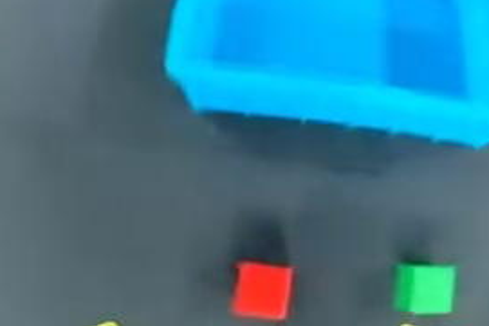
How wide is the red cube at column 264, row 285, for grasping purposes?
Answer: around 3.0 cm
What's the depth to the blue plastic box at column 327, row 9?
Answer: around 27.3 cm
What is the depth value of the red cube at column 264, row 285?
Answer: around 21.6 cm
